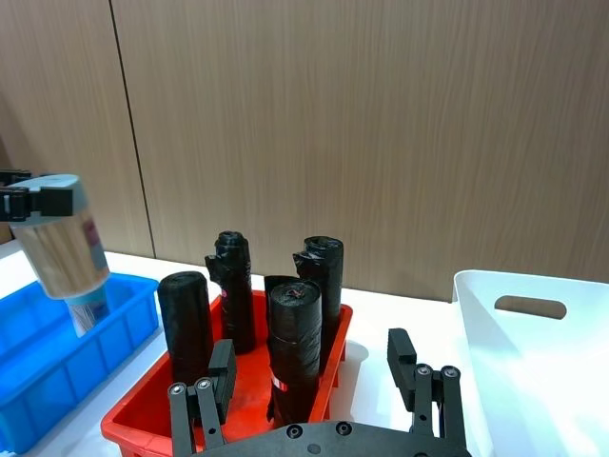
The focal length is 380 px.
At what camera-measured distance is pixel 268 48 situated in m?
0.55

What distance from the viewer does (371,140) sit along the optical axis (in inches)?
21.72

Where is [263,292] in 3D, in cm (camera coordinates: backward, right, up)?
(-50.7, -5.4, -8.6)

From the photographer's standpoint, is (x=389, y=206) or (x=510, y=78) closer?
(x=510, y=78)

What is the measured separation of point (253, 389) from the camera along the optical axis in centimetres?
43.3

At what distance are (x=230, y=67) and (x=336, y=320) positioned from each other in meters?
0.41

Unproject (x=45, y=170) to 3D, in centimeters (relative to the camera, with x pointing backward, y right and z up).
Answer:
(-76.8, -53.3, 12.0)

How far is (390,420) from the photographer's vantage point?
397 mm

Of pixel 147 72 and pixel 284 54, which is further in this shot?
pixel 147 72

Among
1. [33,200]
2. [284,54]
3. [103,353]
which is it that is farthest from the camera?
[284,54]

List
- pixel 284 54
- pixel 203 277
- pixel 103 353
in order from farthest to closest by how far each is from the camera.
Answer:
pixel 284 54 → pixel 103 353 → pixel 203 277

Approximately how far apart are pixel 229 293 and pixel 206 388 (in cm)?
32.9

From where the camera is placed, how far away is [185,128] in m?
0.64

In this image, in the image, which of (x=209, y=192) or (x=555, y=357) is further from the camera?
(x=209, y=192)

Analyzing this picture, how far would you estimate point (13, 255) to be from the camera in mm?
787

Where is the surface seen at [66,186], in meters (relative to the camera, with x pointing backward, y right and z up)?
(-0.251, -0.160, 0.029)

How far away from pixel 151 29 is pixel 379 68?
0.37m

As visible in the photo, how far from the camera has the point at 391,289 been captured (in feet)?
2.06

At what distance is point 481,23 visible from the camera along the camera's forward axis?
1.506 ft

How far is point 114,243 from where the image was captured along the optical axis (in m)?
0.78

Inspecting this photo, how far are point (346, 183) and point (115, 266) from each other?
1.608 feet

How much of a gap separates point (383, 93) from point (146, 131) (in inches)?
16.42

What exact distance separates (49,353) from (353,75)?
1.848ft
